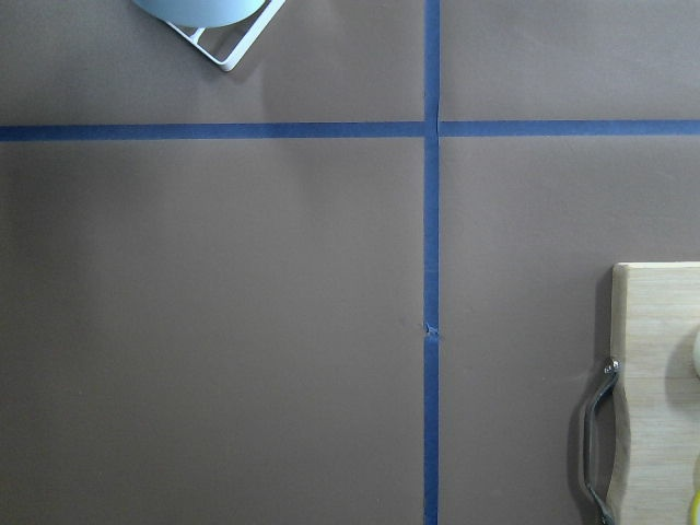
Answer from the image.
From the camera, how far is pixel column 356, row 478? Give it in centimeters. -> 34.5 cm
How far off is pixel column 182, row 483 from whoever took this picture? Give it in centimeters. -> 34.5 cm
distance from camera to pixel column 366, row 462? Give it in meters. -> 0.344 m
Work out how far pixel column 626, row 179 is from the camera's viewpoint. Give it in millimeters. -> 335 mm
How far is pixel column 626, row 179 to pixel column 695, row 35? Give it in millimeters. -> 104 mm
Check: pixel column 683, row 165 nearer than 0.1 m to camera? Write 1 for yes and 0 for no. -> 0
